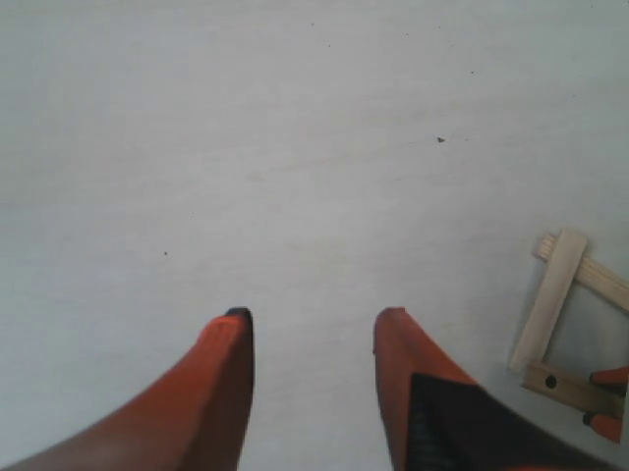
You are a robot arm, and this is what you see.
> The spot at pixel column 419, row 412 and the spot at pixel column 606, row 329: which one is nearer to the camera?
The spot at pixel column 419, row 412.
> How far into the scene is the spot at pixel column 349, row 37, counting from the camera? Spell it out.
Seventeen inches.
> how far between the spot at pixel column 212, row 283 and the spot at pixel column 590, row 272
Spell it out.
Eleven inches.
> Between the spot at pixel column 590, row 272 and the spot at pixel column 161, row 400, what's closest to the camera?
The spot at pixel column 161, row 400.
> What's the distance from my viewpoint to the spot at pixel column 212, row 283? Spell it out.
Thirteen inches.
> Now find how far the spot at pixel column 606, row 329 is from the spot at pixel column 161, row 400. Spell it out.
Fourteen inches.
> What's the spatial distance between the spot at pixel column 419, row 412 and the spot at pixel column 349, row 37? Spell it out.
Fifteen inches.
